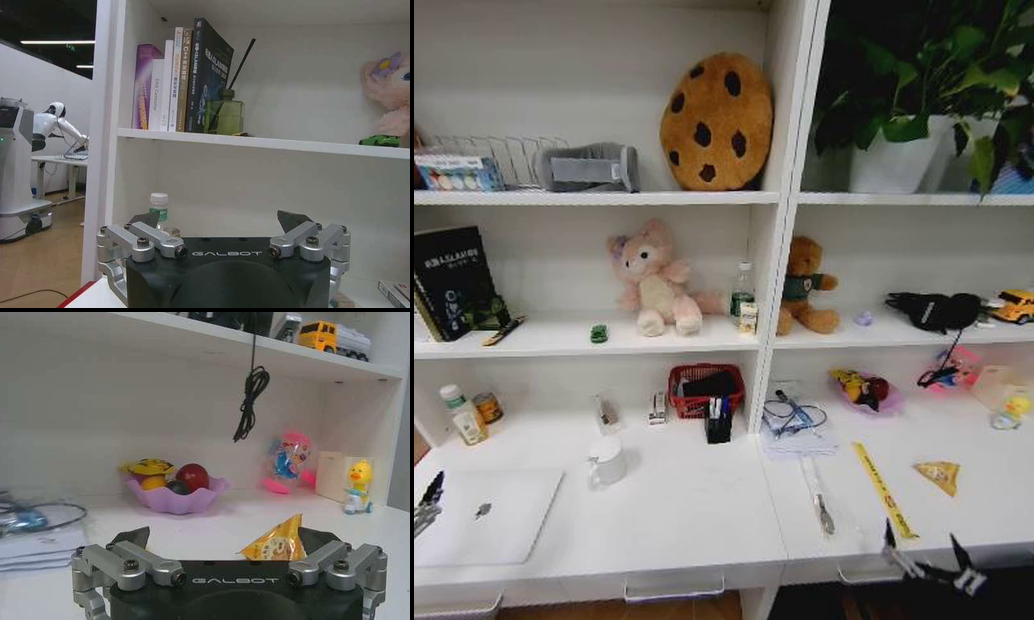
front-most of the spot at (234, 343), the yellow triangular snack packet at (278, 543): the yellow triangular snack packet at (278, 543)
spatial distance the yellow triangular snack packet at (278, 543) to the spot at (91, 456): 46.0 centimeters
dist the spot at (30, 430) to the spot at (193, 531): 38.6 centimeters
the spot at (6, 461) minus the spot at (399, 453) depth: -51.6 centimeters
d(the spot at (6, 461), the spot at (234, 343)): 49.2 centimeters
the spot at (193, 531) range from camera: 53.7 centimeters
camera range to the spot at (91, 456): 68.7 centimeters
